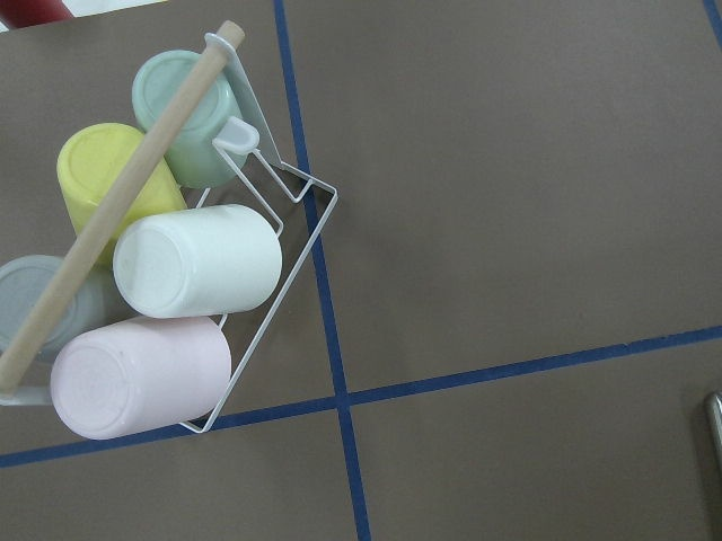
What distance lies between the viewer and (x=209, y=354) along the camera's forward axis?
32.5 cm

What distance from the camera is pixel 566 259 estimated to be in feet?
1.459

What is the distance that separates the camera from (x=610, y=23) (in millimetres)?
489

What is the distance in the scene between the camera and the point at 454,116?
475mm

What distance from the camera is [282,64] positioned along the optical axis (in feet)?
1.613

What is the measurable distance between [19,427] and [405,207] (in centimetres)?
37.1

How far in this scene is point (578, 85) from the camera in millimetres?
477

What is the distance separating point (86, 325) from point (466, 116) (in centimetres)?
35.2

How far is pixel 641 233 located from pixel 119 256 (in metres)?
0.405

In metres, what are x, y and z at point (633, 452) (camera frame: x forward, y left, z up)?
(0.411, -0.213, -0.141)

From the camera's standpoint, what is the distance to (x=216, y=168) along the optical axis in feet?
1.162

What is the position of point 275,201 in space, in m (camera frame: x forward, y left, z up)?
(0.464, 0.076, 0.064)

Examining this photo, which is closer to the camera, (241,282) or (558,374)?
(241,282)

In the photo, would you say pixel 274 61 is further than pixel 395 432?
Yes

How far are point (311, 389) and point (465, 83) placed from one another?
12.04 inches

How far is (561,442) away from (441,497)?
0.104 m

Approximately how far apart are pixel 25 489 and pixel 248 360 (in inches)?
8.09

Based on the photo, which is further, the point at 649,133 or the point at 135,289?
the point at 649,133

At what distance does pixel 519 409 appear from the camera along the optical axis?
42.1cm

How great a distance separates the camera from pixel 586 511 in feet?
1.323

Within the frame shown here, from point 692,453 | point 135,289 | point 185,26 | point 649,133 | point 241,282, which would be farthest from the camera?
point 185,26

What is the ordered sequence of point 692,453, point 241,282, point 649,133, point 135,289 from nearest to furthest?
1. point 135,289
2. point 241,282
3. point 692,453
4. point 649,133

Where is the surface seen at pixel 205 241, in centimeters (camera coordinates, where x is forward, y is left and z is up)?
(29.7, 8.8, 1.8)
